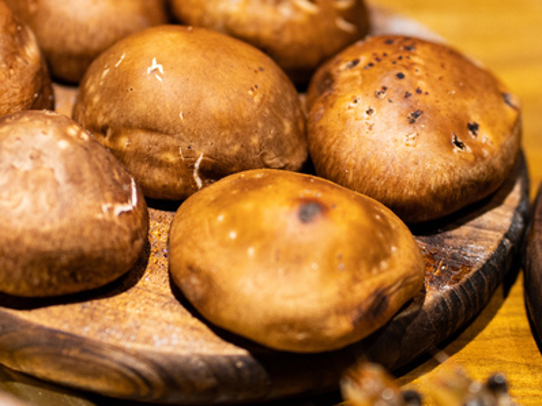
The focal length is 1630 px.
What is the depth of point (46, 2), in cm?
44.5
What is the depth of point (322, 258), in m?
0.368
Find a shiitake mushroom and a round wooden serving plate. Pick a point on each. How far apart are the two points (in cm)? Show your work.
Shiitake mushroom: pixel (292, 259), depth: about 36.8 cm
Round wooden serving plate: pixel (147, 300), depth: about 38.5 cm
Difference in the image plane: about 3.5 cm
Depth difference = 38.5 - 36.8 = 1.7 cm
Straight-line distance = sqrt(difference in the image plane^2 + depth difference^2) = sqrt(3.5^2 + 1.7^2) = 3.9 cm
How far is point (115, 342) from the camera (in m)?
0.373
